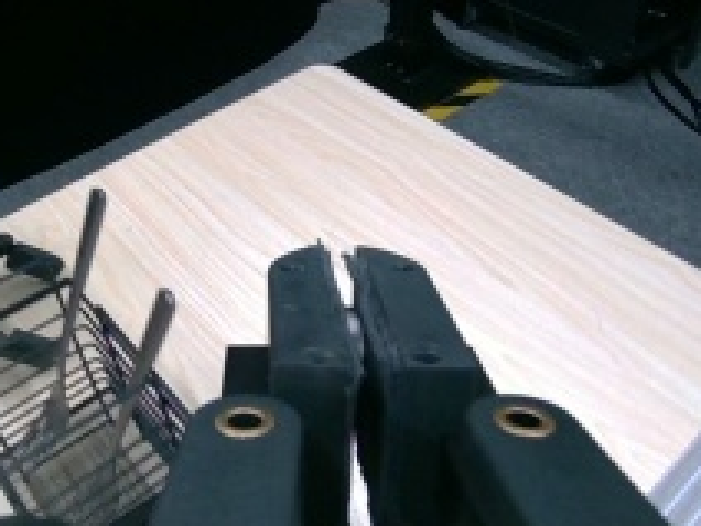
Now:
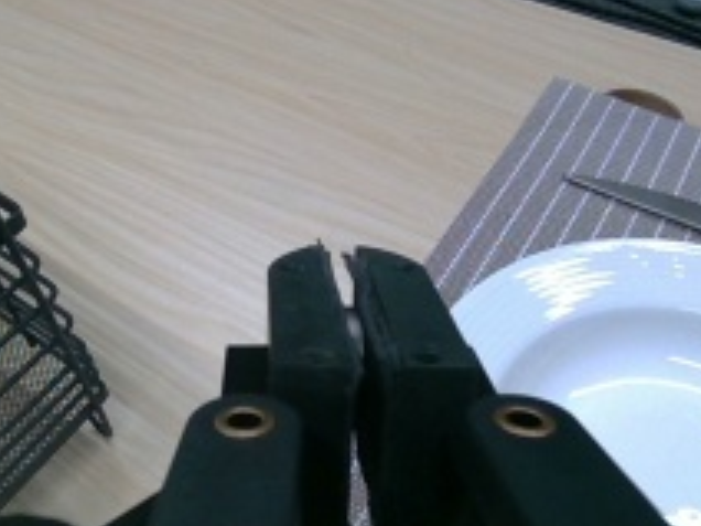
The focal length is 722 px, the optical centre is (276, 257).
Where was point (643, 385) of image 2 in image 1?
out of view
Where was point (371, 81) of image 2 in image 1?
[561, 349]
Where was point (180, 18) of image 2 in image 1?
[393, 241]
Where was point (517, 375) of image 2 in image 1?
out of view
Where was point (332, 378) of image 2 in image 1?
on the gripper
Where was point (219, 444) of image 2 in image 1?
on the gripper
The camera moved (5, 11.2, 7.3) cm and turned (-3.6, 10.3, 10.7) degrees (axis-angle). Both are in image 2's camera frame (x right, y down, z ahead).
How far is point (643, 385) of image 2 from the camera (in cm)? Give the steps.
Match in image 1: out of view, so can't triangulate
Depth by eye ≈ 29.1 cm
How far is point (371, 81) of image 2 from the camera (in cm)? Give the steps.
Match in image 1: (561, 349)
Lens distortion: small
Corrected for the turn = (561, 349) rotated by (3.6, -10.3, -10.7) degrees = (426, 260)
Disparity in y = 260 − 81 = 179 px
Pixels from centre = 260 − 257 = 3 px
Depth = (focal length × move down − pixels from centre × move ahead) ÷ disparity = (722 × 11.2 − 3 × 7.3) ÷ 179 = (8086.4 − 21.9) ÷ 179 = 8064.5 ÷ 179 = 45.1 cm
